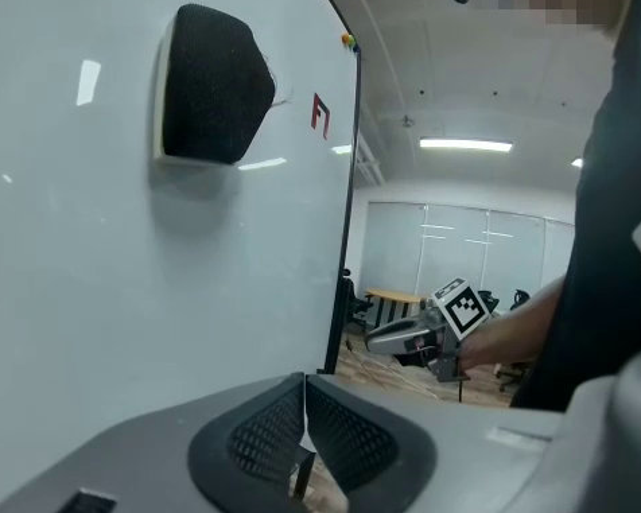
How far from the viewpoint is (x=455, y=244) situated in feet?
10.772

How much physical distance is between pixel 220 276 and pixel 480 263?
4.052 metres

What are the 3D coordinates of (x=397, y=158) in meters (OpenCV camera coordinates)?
(1.528, -1.928, 3.757)

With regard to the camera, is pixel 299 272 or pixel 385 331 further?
pixel 385 331

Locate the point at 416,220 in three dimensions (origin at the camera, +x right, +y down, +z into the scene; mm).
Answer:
(1769, -681, 3614)

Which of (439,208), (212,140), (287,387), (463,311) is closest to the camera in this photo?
(287,387)

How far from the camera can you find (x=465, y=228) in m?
3.239

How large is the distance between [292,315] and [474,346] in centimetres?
28.6

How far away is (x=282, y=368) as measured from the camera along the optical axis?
25.8cm

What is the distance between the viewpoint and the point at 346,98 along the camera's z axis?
1.161 ft

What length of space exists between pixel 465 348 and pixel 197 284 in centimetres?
36.1

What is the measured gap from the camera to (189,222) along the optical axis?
0.129m

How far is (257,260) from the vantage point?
0.650 feet

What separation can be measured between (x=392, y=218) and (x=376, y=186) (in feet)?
2.381

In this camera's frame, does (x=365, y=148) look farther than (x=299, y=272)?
Yes

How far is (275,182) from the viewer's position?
0.684 ft

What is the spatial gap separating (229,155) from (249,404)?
14.3cm

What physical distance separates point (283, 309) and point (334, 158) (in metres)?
0.256

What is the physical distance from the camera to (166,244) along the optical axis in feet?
0.375

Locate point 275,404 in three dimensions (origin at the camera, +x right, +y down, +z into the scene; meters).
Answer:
(-0.018, 0.063, 0.072)

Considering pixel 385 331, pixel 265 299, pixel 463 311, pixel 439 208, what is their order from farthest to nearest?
pixel 439 208 > pixel 385 331 > pixel 463 311 > pixel 265 299

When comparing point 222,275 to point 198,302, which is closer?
point 198,302

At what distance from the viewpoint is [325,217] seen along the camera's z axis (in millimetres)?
322
